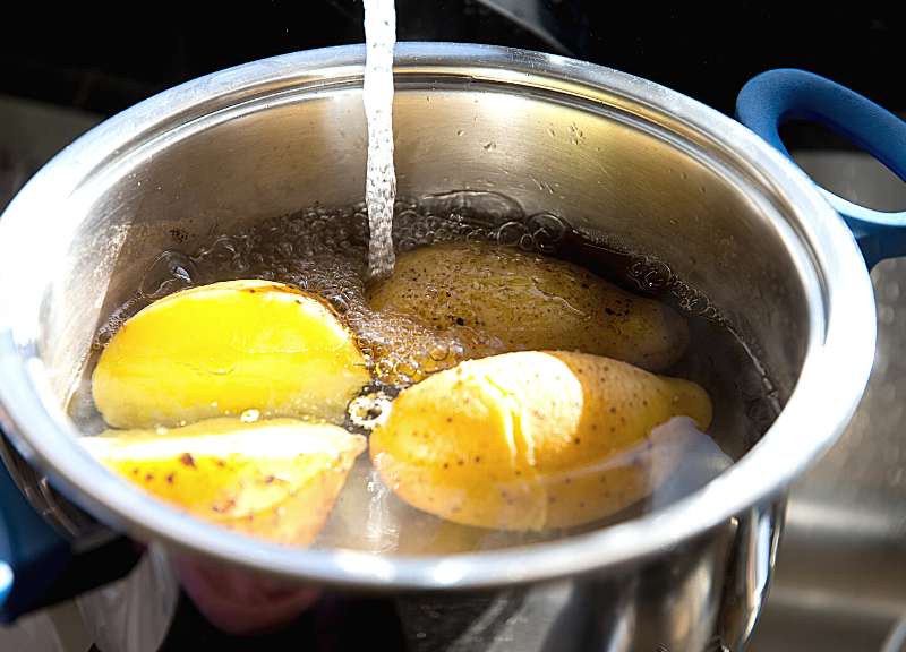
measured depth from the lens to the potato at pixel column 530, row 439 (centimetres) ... 41
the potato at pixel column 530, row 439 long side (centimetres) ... 9
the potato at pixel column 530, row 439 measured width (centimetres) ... 5
